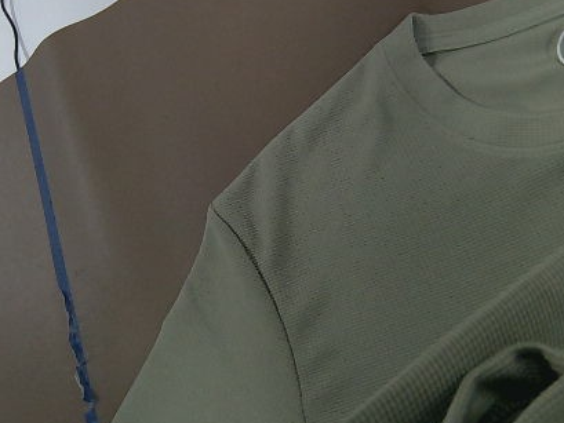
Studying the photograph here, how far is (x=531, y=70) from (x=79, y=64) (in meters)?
0.33

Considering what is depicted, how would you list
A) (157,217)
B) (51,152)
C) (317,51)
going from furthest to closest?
(51,152), (157,217), (317,51)

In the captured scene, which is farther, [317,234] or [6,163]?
[6,163]

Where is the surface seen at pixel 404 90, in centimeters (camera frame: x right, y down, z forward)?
(7.1, -7.1, 37.5)

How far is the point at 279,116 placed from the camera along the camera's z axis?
41.0cm

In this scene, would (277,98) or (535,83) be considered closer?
(535,83)

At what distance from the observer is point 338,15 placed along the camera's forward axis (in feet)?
1.32

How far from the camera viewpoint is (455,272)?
349mm

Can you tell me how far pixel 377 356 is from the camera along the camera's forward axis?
0.36 metres

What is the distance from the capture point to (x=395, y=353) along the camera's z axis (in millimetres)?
356

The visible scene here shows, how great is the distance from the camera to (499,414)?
0.643 ft

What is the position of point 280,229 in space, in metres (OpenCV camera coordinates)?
(-0.001, 0.011, 0.395)

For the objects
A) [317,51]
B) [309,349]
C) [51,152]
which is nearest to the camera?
[309,349]

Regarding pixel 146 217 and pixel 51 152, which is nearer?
pixel 146 217

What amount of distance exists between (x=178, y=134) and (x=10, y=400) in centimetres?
23.2

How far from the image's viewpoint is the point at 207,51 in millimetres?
441

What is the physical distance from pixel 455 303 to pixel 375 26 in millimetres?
171

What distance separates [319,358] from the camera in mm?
372

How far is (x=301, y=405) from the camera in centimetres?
37.3

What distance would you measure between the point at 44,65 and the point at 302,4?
0.23m

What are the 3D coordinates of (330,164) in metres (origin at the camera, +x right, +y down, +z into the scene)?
(0.029, -0.028, 0.389)

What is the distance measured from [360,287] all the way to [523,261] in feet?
0.28

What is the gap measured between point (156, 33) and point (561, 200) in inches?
11.59
